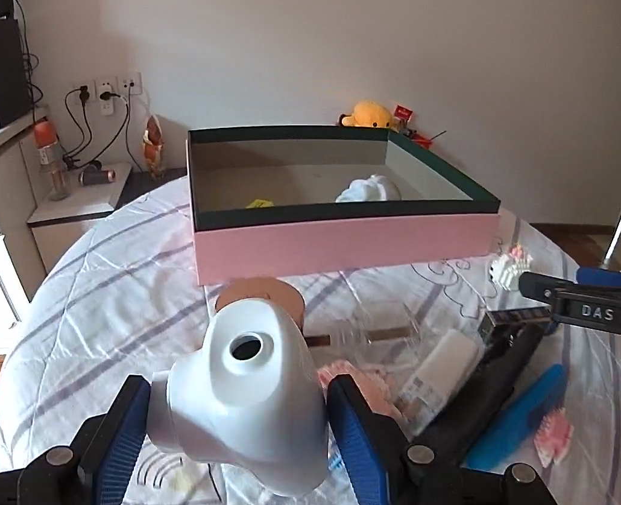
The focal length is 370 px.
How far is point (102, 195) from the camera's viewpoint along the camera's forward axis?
1023mm

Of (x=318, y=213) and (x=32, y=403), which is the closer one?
(x=32, y=403)

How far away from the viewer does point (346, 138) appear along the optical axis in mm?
496

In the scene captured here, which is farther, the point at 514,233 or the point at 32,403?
the point at 514,233

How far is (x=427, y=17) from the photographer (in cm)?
129.2

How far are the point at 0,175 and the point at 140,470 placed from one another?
1.001 meters

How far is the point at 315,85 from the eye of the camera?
1.342 m

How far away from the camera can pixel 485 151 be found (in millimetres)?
1714

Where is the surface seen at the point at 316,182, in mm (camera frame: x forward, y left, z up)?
(446, -9, 84)

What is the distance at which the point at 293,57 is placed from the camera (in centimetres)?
125.8

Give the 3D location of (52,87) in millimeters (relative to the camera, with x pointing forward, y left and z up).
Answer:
(1020, 895, 642)

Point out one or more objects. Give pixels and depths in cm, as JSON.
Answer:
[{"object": "tabletop", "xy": [123, 299], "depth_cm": 24.2}]

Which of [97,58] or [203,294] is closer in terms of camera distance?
[203,294]

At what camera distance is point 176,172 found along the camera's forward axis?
1293mm

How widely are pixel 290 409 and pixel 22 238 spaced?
114.0 cm

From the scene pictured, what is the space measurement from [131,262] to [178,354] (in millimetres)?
115

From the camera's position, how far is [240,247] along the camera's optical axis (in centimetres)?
26.5

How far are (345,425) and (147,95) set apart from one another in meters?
1.374
